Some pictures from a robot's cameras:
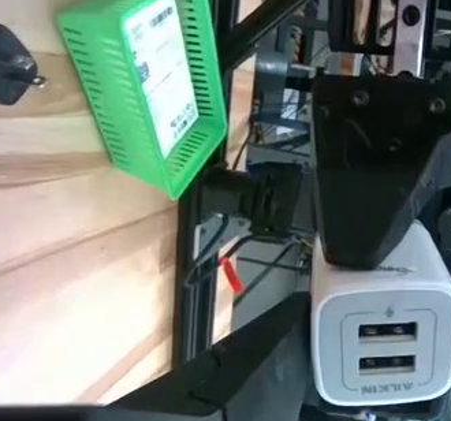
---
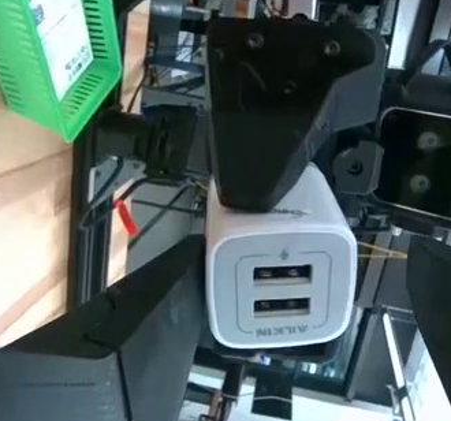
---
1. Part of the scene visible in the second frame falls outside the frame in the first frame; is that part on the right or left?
Right
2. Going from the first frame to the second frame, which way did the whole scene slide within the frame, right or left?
Left
